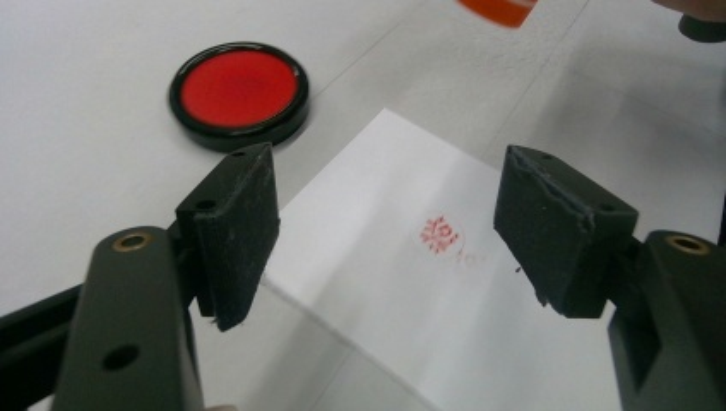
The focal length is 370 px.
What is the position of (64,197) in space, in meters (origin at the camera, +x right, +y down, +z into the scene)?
(-0.130, -0.004, 0.161)

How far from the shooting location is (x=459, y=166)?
0.18 metres

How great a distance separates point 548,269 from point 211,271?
7.1 centimetres

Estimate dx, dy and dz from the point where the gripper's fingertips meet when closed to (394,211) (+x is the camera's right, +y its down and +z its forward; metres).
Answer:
(0.009, 0.007, 0.059)

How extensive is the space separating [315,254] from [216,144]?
2.78 inches

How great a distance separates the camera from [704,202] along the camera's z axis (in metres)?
0.18

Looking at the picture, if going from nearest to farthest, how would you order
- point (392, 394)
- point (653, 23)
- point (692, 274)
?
point (692, 274) < point (392, 394) < point (653, 23)

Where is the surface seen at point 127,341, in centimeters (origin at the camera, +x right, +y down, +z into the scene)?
(-3.1, 1.8, 4.9)

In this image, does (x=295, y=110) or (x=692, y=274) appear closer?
(x=692, y=274)

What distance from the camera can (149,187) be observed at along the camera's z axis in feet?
0.55

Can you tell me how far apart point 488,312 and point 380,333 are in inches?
1.71

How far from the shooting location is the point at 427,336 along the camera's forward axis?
13.9 cm

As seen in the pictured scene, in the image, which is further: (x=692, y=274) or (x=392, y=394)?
(x=392, y=394)

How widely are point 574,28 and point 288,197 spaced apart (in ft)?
0.76

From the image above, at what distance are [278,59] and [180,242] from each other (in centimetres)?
15.1

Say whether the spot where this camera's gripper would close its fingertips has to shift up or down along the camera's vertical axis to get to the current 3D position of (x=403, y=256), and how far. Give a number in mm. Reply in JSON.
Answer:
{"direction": "down", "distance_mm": 26}

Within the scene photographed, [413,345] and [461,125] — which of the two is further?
[461,125]

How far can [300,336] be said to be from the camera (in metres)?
0.14

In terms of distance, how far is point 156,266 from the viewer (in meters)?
0.06

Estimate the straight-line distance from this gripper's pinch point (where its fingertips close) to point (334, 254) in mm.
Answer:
55

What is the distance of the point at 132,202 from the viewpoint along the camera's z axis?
0.16 m

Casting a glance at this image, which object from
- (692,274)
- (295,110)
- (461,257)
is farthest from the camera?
(295,110)

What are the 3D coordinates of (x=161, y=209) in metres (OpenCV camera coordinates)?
(-0.087, 0.002, 0.161)

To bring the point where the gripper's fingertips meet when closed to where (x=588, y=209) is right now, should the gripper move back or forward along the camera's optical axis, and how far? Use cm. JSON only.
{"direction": "back", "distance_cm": 3.7}

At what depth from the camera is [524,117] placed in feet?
0.67

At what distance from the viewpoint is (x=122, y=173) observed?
0.17m

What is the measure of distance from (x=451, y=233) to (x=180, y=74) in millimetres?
154
